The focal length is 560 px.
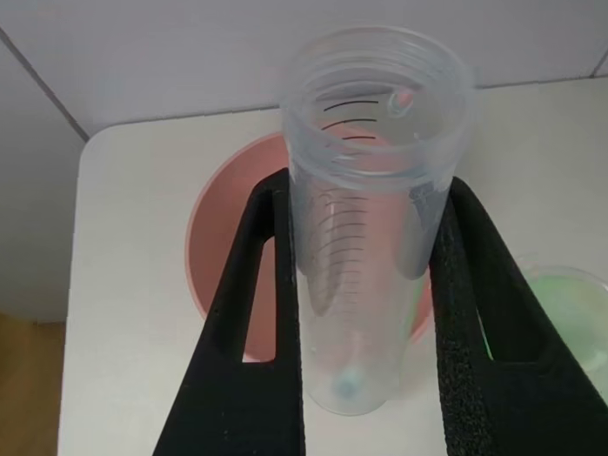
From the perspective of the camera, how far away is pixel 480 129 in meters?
0.422

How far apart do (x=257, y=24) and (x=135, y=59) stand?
0.085 m

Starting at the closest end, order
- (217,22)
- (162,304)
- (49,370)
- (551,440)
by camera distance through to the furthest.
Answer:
1. (551,440)
2. (217,22)
3. (162,304)
4. (49,370)

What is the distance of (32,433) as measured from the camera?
1.070 m

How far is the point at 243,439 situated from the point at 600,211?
0.395m

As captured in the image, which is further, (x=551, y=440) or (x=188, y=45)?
(x=188, y=45)

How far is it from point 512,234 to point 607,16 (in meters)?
0.158

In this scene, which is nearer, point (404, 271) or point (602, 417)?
point (602, 417)

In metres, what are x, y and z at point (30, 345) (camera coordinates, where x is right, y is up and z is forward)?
(-0.546, -0.235, 1.129)

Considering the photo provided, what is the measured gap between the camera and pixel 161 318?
1.275ft

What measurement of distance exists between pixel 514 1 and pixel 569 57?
0.090 m

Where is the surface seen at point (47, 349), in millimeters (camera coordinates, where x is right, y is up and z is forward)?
(-509, -240, 1124)

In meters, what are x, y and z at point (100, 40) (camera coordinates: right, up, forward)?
(-0.125, 0.115, 0.342)

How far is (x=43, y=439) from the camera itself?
106.5cm

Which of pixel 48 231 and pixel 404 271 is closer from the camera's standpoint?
pixel 404 271

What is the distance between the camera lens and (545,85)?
0.432 meters

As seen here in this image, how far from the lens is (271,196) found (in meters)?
0.119

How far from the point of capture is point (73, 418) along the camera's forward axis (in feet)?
1.211

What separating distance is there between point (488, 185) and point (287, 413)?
0.364 m

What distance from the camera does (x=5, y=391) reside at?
3.613ft

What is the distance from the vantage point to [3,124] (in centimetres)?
42.2

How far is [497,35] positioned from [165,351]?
309mm

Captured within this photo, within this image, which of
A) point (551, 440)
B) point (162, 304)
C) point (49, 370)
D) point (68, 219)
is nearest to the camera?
point (551, 440)
